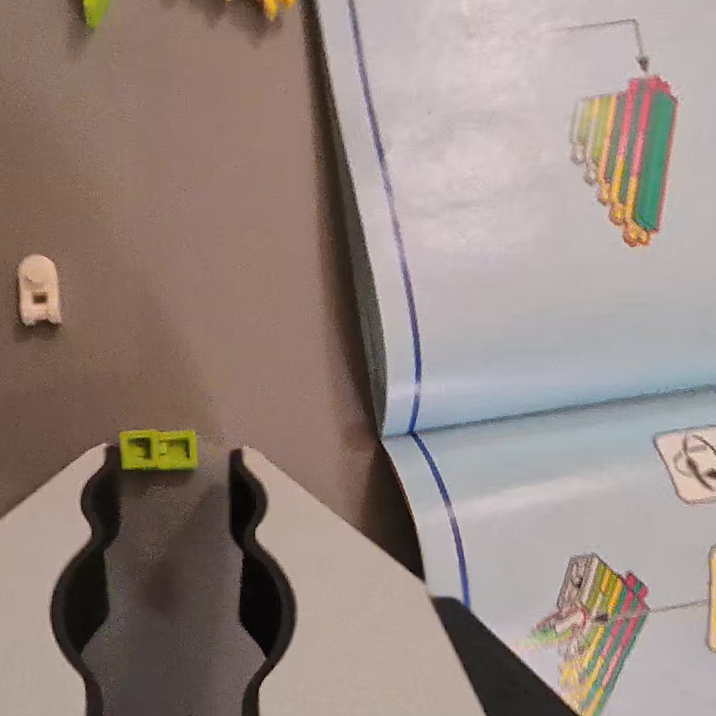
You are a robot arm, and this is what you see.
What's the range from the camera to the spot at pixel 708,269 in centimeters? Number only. 18.5
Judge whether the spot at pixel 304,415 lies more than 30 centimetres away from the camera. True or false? false
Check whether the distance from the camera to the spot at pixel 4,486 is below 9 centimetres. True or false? false
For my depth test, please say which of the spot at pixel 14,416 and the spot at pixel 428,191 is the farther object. spot at pixel 428,191
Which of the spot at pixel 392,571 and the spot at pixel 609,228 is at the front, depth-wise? spot at pixel 392,571
